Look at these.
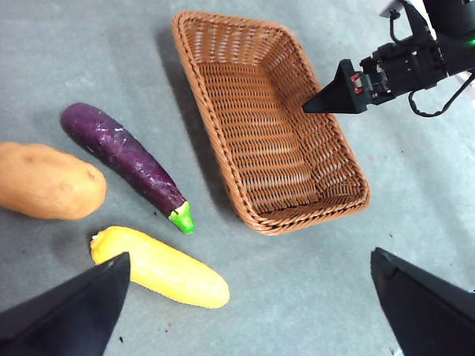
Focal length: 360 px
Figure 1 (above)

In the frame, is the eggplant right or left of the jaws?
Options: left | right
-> left
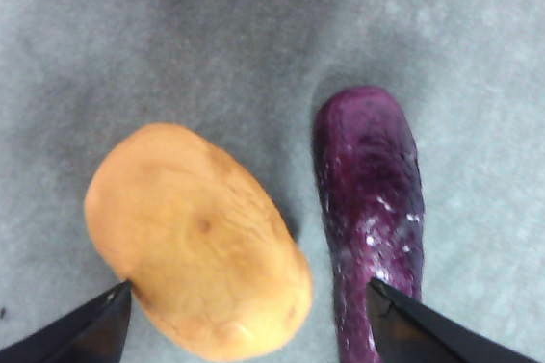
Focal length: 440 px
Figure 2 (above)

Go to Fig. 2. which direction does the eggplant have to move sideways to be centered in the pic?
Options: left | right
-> left
